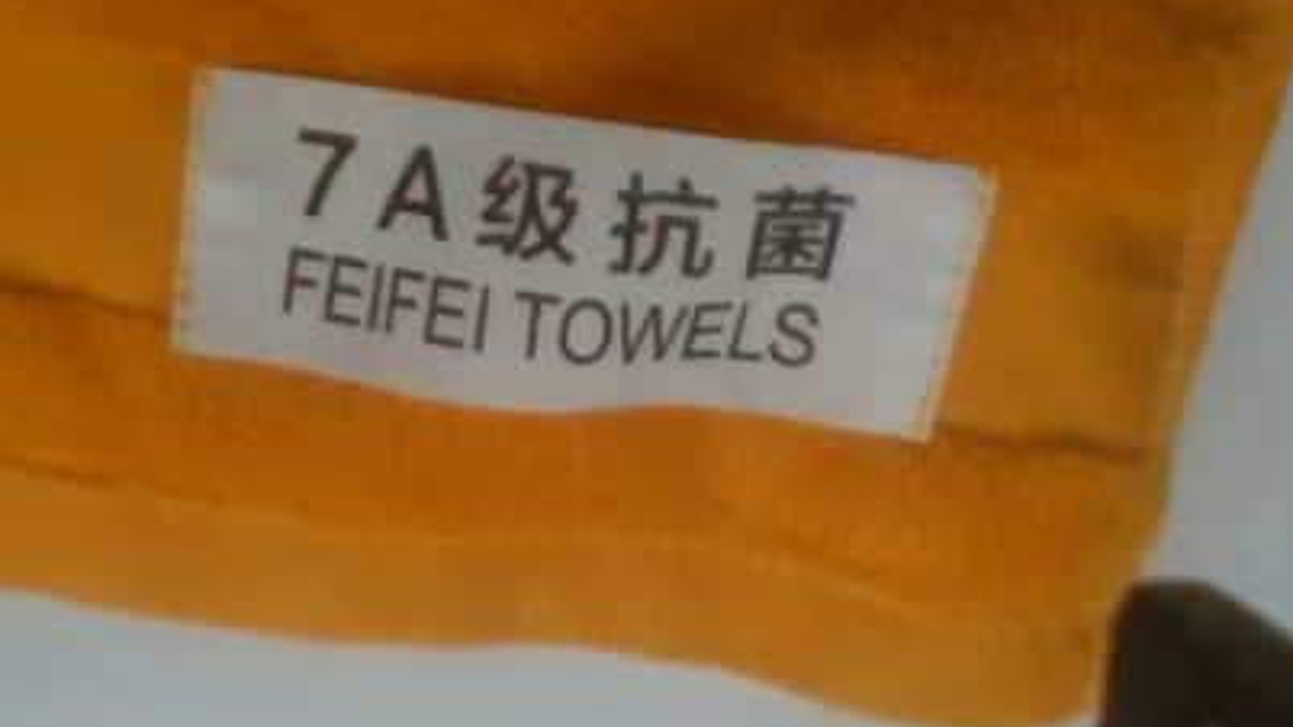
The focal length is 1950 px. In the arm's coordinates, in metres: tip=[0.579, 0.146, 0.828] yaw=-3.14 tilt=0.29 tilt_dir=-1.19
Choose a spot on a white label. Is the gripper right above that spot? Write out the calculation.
White label: pixel (448, 252)
Where the gripper would land: (488, 393)
Gap right in the picture ≈ -0.004 m
Gap up in the picture ≈ 0.015 m
Picture right, in the arm's axes = (cos(yaw), sin(yaw)) = (cos(-3.14), sin(-3.14)) = (-1.000, -0.002)
Picture up, in the arm's axes = (-sin(yaw), cos(yaw)) = (0.002, -1.000)
Move = gap right × picture right + gap up × picture up = -0.004 × (-1.000, -0.002) + 0.015 × (0.002, -1.000) = (0.004, -0.015) m
New position = tip + move = (0.579, 0.146) + (0.004, -0.015) = (0.583, 0.131) m
Distance to move = √(0.004² + (-0.015)²) = 0.016 m
Lined up (within 0.02 m)? 0.016 < 0.02, so yes
